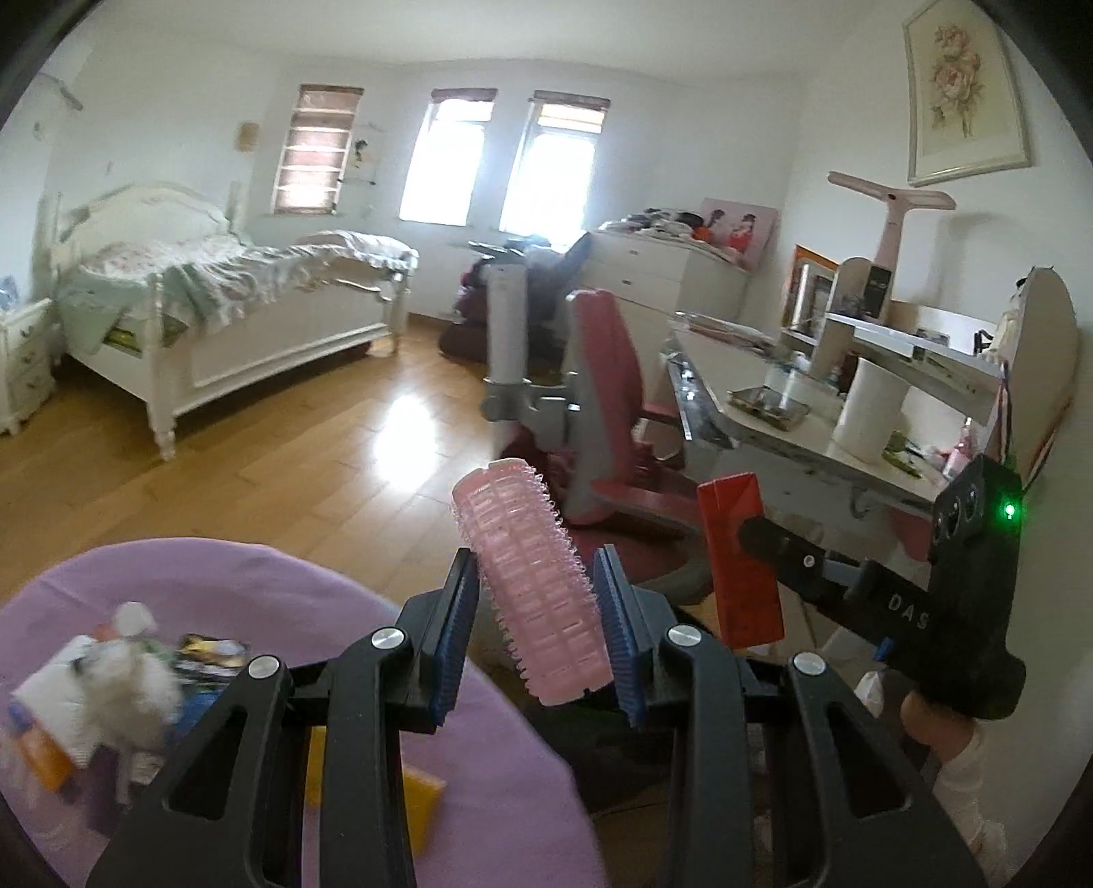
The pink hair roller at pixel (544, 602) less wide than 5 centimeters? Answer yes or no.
Yes.
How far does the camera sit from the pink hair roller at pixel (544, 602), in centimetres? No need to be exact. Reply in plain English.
It's 11 centimeters away.
